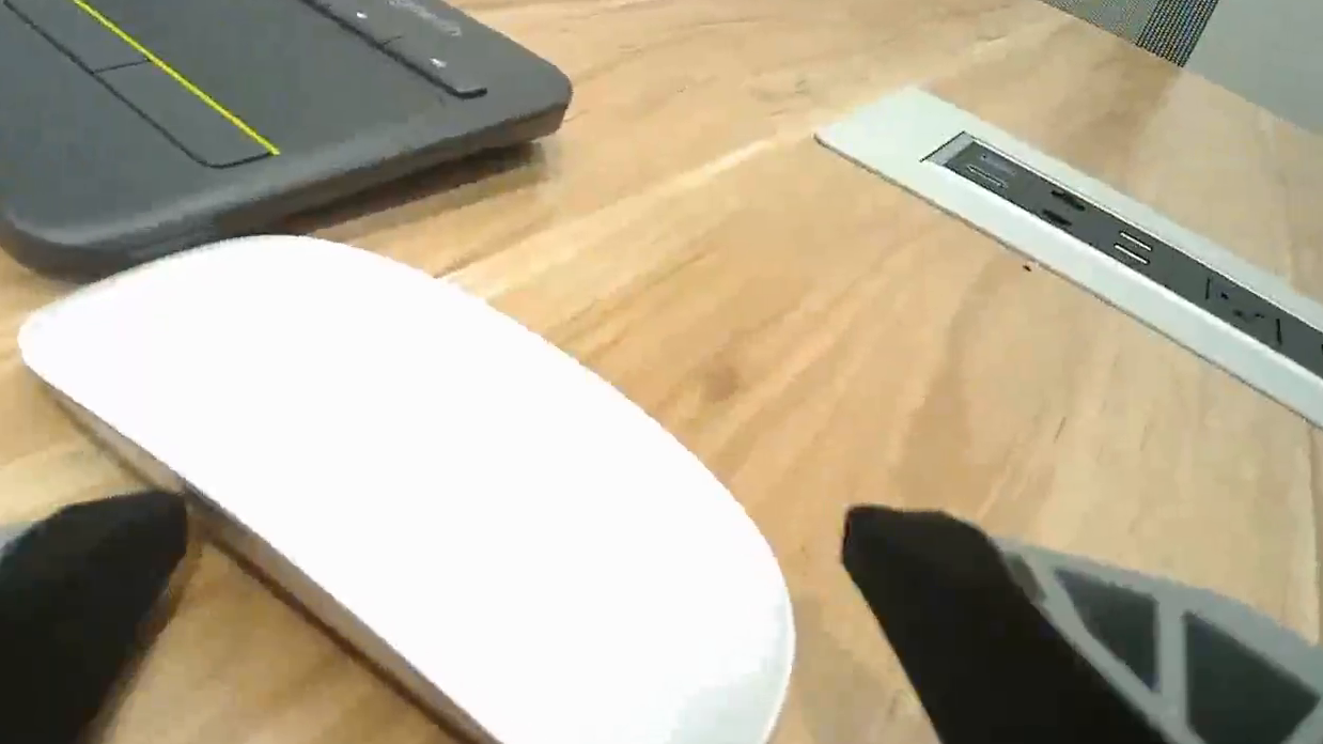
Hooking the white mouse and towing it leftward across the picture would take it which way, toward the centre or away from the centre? away from the centre
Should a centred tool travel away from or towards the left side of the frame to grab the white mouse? towards
